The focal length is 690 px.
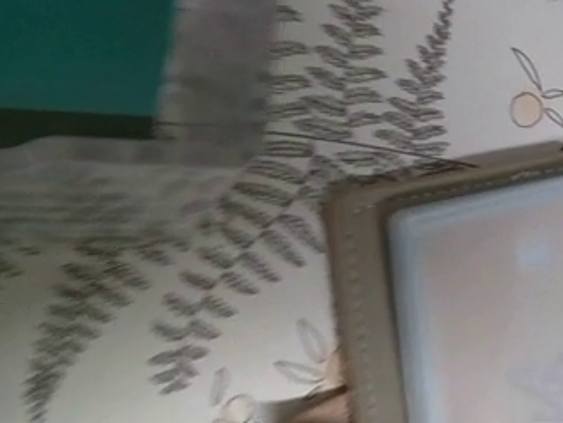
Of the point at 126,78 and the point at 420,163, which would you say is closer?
the point at 126,78

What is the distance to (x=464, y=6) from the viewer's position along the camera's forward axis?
0.452ft

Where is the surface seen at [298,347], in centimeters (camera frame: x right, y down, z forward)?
(0.4, 2.7, 13.8)

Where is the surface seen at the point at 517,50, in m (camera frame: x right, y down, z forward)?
(0.051, -0.035, 0.143)

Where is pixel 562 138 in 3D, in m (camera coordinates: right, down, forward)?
(0.064, -0.017, 0.150)

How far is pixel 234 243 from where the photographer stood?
131mm

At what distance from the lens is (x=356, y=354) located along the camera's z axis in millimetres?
142

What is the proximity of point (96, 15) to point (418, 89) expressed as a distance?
7.3 centimetres

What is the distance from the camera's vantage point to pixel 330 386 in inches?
5.59

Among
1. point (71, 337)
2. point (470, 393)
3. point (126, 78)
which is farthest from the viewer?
point (470, 393)

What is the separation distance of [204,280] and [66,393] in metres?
0.030

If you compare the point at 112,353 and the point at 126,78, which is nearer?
the point at 126,78

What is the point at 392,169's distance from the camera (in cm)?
13.9

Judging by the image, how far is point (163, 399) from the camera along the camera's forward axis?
13.2 cm

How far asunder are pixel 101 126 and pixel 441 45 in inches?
2.83

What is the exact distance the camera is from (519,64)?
14.4 centimetres

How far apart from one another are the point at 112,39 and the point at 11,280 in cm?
5.2

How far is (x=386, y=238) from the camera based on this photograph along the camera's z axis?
0.140 meters

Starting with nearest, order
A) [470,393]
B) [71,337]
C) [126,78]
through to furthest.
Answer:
[126,78] < [71,337] < [470,393]

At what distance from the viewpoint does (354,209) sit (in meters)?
0.137

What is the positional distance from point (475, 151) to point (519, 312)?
0.037 metres

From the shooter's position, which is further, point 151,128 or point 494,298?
point 494,298
